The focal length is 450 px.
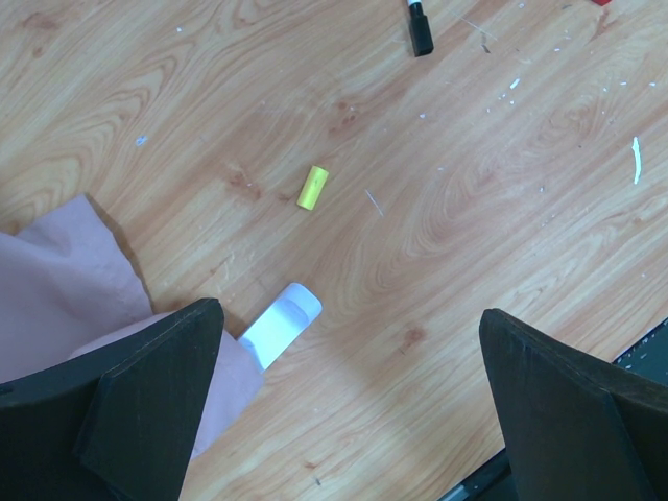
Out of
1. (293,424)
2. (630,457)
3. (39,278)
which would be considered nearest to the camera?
(630,457)

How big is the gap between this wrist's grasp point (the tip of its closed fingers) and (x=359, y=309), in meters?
0.190

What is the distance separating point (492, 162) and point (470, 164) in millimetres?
16

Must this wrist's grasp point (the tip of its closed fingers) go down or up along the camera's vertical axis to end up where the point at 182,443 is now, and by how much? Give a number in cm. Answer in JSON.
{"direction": "down", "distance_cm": 3.0}

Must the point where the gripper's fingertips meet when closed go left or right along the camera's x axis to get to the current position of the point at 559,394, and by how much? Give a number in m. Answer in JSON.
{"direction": "right", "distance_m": 0.041}

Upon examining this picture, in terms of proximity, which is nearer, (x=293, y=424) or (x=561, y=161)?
(x=561, y=161)

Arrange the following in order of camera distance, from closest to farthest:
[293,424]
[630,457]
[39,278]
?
1. [630,457]
2. [39,278]
3. [293,424]

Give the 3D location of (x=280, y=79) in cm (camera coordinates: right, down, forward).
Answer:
(-3.8, -12.2, 32.4)

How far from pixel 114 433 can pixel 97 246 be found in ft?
0.867

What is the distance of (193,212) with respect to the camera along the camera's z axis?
334 mm

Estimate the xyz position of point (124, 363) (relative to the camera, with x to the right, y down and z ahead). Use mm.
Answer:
(-42, 23, 91)

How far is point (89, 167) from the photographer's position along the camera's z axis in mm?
334

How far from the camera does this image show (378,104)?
0.323 metres

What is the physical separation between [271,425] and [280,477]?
43 mm

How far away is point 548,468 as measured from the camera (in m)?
0.093

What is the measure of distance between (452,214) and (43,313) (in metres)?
0.305

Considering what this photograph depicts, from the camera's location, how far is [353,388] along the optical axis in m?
0.343

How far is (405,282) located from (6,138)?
30.9 cm

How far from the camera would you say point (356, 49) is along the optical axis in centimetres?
32.0

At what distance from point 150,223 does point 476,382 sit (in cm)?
27.2

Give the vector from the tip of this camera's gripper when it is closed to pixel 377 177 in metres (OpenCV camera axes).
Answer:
(0.027, -0.073, 0.179)

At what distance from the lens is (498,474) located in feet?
1.132

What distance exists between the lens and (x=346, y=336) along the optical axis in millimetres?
339

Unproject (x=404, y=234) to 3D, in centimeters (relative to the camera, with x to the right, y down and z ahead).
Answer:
(5.2, -1.2, 33.1)

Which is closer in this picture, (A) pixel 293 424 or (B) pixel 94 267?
(B) pixel 94 267

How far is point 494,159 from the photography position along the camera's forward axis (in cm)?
32.4
